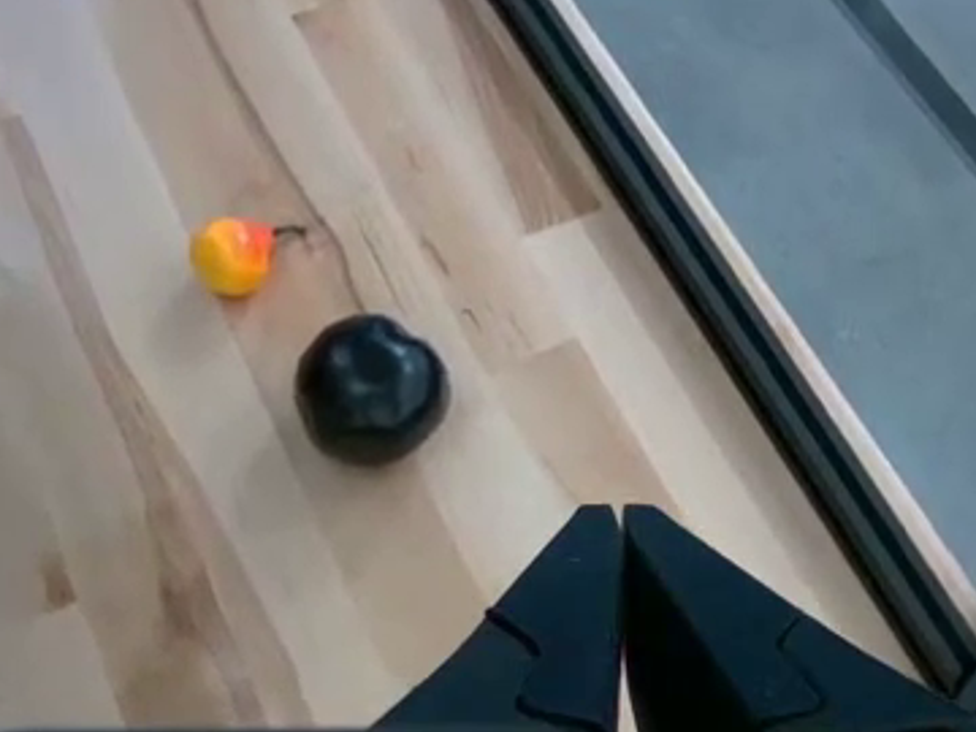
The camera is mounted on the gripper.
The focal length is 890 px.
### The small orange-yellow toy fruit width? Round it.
3 centimeters

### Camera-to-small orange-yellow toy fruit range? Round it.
36 centimeters

